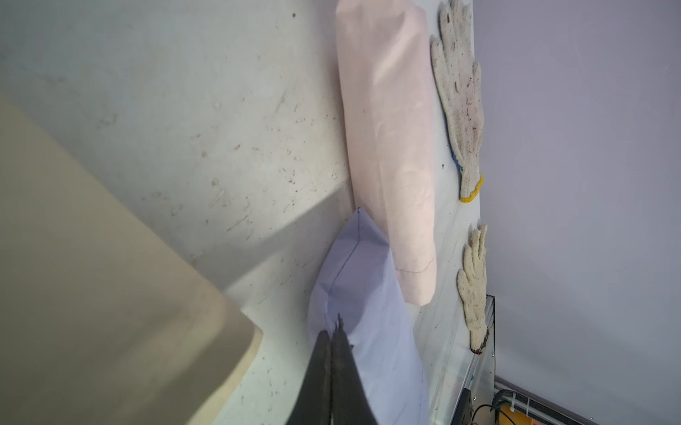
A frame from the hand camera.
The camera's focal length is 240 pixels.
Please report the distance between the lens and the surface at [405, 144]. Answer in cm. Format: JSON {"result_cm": 12.3}
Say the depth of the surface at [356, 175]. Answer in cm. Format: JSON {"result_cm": 14.6}
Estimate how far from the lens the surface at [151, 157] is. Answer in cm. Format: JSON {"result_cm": 8.2}
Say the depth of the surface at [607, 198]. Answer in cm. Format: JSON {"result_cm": 36.2}
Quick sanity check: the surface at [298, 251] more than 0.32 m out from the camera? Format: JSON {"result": false}
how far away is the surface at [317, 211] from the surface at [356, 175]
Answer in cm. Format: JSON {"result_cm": 3.2}
